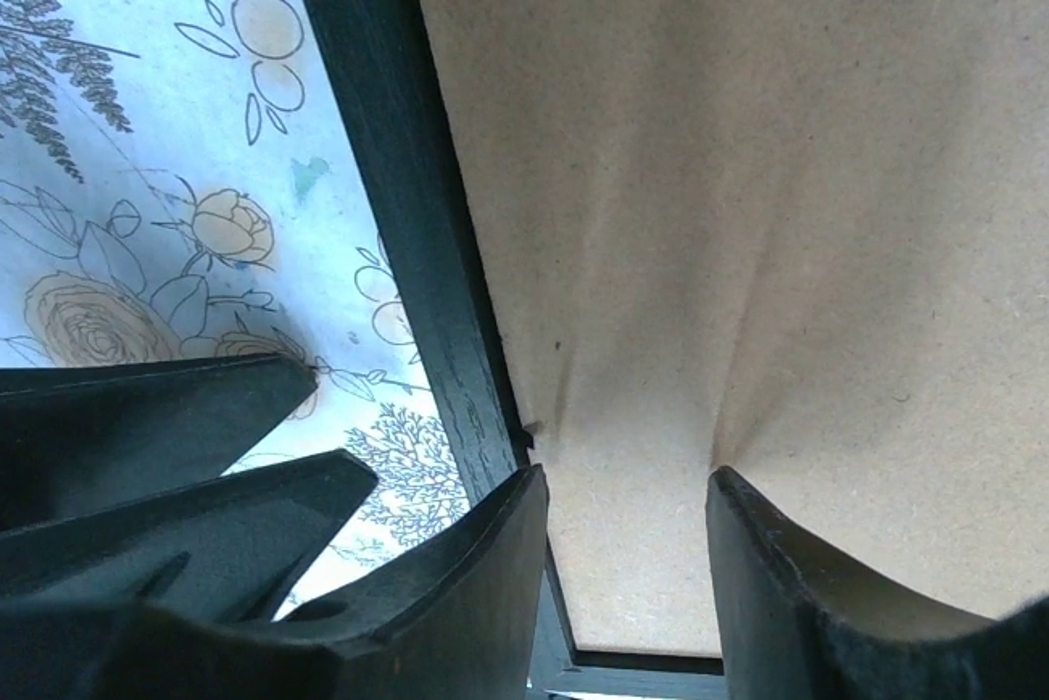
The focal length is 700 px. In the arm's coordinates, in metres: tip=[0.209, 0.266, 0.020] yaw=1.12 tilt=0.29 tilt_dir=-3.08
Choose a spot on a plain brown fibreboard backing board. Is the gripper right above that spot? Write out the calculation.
Plain brown fibreboard backing board: at (895, 234)
Going straight down, the gripper lands at: (630, 455)
Offset right in the picture ≈ 0.046 m
Offset up in the picture ≈ 0.054 m
Picture right, in the arm's axes = (cos(yaw), sin(yaw)) = (cos(1.12), sin(1.12)) = (0.436, 0.900)
Picture up, in the arm's axes = (-sin(yaw), cos(yaw)) = (-0.900, 0.436)
Move = offset right · picture right + offset up · picture up = 0.046 · (0.436, 0.900) + 0.054 · (-0.900, 0.436) = (-0.029, 0.065) m
New position = tip + move = (0.209, 0.266) + (-0.029, 0.065) = (0.180, 0.331) m
Distance to move = √((-0.029)² + 0.065²) = 0.071 m
Lined up (within 0.02 m)? 0.071 ≥ 0.02, so no
